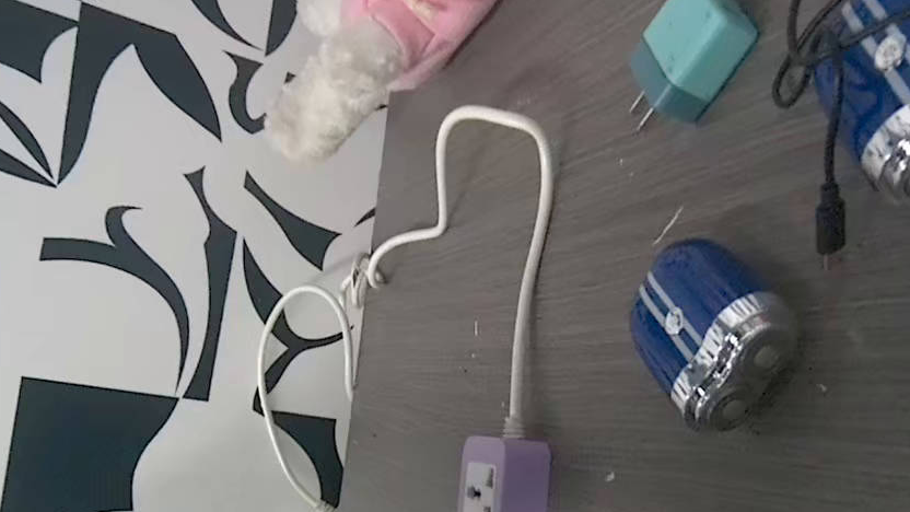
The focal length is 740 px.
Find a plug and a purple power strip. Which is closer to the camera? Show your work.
Plug: at (695, 41), depth ≈ 31.3 cm
Purple power strip: at (504, 474), depth ≈ 40.6 cm
Depths: 31.3 < 40.6
Closer to the camera: plug
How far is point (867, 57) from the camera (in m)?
0.229
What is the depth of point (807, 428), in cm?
27.3
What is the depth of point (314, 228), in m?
0.790
